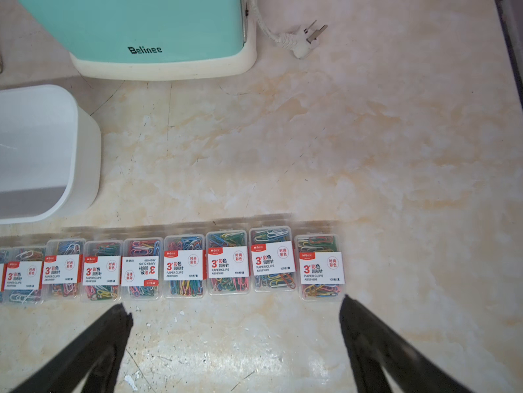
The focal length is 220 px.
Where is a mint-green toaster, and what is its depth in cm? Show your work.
Position in the image: (138, 40)
Edges: (57, 40), (255, 40)
Size in pixels = 255 - 57 = 198 px
Actual size ≈ 25.9 cm
Distance from the camera = focal length × actual size / size in pixels = 220 × 25.9 / 198 = 28.8 cm
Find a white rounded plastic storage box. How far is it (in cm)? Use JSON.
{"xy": [13, 143], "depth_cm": 34.7}
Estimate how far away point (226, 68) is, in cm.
30.8
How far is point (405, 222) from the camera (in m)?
0.275
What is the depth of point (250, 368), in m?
0.265
